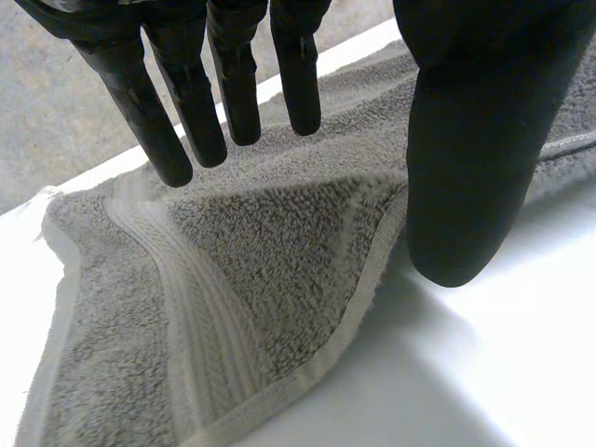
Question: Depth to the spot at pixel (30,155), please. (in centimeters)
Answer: About 55.3 centimeters.

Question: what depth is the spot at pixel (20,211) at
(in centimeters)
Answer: About 53.3 centimeters.

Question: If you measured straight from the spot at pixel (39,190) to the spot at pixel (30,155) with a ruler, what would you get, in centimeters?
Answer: About 5.5 centimeters.

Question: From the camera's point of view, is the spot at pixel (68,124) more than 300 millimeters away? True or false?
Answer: True.

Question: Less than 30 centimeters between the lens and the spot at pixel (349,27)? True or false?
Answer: False.

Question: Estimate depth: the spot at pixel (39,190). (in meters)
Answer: About 0.574 meters.

